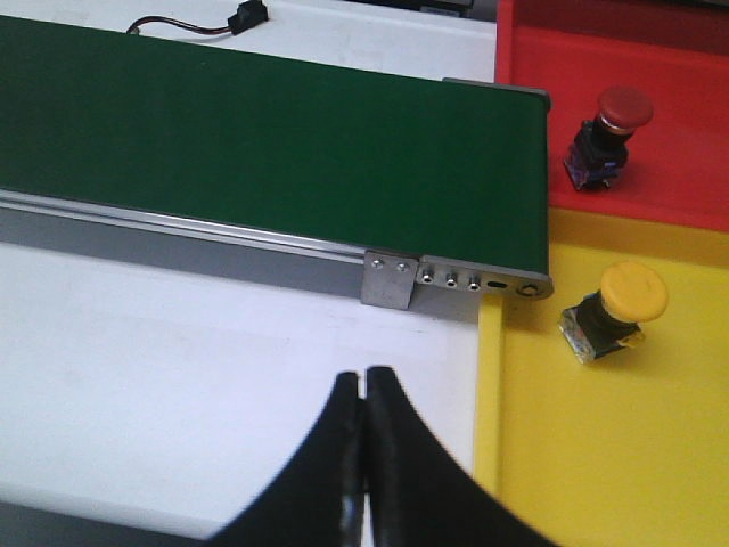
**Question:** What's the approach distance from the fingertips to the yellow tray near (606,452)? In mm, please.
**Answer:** That'd be 189 mm.

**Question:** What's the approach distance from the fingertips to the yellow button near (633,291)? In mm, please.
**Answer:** That'd be 202 mm.

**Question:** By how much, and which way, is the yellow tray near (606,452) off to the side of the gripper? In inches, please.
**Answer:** Maybe 6 in right.

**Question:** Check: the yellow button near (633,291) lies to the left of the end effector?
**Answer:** No

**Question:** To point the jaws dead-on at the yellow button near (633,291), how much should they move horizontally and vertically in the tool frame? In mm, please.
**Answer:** You'd move 153 mm right and 60 mm down.

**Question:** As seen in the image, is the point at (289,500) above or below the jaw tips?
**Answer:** The point at (289,500) appears below the jaw tips in the image.

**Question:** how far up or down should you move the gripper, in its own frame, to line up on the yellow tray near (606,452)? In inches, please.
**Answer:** Move the gripper 6 in down.

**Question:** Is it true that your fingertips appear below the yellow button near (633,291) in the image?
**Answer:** Yes.

